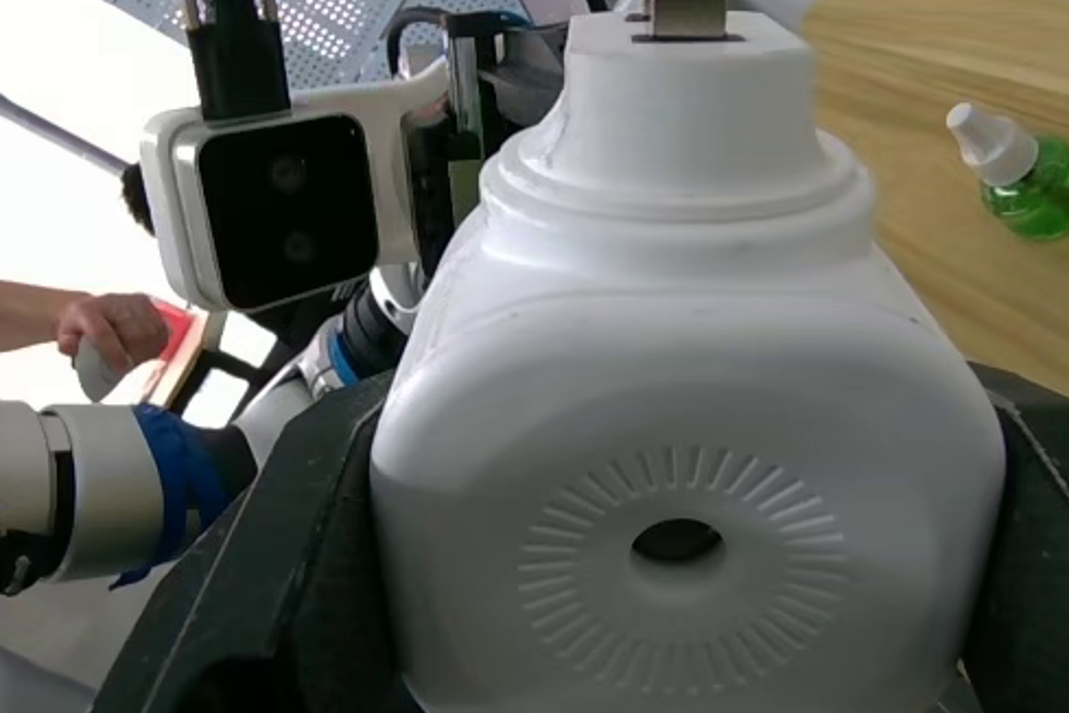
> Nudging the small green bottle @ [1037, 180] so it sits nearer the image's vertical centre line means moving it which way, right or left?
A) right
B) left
B
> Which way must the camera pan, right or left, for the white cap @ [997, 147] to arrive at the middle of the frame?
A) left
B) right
B
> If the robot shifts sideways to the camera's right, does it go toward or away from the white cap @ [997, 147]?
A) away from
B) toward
B
